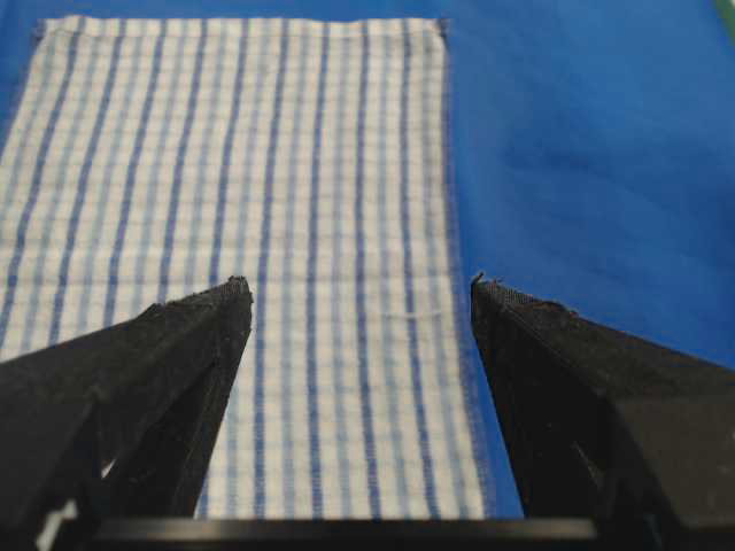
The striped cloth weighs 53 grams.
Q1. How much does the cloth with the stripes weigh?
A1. The striped cloth weighs 53 grams.

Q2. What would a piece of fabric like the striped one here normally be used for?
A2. It would normally be used for drying or wiping things, such as dishes or hands.

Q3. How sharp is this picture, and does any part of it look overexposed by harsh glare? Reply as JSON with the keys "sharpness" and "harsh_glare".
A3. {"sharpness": "slightly blurry", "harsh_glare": false}

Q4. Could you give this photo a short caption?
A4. Striped cloth between two black gripper fingers

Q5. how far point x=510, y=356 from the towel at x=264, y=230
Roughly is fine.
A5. approx 277 mm

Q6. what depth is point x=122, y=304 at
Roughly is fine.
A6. That's 373 mm.

